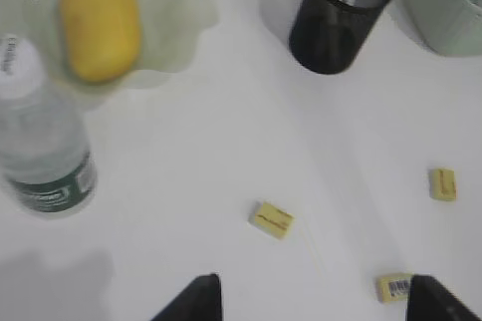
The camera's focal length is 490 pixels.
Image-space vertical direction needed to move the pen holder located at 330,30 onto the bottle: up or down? Down.
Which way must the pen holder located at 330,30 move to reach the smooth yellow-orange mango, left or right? Left.
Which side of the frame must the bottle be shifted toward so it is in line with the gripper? Right.
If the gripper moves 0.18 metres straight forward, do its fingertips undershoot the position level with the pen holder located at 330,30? Yes.
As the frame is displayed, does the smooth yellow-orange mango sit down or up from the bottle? Up.
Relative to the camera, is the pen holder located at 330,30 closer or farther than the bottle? Farther.
